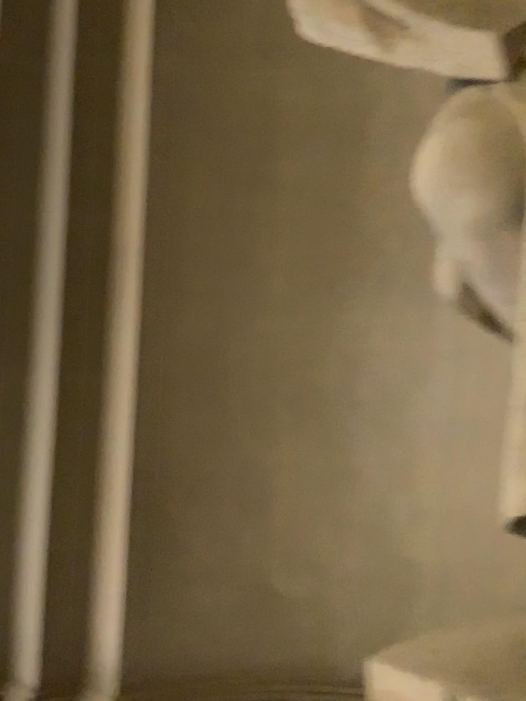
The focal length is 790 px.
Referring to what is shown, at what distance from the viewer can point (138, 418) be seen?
2.37 m

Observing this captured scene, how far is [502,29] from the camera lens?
131 centimetres

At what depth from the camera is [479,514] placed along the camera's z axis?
94.9 inches

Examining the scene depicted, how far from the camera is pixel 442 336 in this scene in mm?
2470

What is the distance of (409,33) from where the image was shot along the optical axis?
1.35 m

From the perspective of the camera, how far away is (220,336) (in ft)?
8.21

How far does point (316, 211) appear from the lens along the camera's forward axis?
257cm

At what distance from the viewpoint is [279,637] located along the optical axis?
2499 millimetres

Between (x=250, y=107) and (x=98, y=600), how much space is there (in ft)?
5.29

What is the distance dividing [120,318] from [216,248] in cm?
38

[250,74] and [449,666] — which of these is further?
[250,74]

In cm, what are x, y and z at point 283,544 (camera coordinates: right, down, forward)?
(6, 61, 251)

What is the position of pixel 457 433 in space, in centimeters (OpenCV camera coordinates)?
(59, 25, 244)

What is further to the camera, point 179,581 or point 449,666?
point 179,581

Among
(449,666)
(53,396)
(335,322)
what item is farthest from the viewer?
(335,322)

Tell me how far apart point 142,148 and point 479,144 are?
4.54 ft

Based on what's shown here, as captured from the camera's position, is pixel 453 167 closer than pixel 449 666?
Yes

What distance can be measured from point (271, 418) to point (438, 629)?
2.96ft

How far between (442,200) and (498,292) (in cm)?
17

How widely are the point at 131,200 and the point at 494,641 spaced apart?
156 cm

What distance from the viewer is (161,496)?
241 cm

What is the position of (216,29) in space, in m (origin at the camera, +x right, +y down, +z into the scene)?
(-0.15, -1.04, 2.53)

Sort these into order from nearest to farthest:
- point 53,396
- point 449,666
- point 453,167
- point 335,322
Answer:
point 453,167, point 449,666, point 53,396, point 335,322
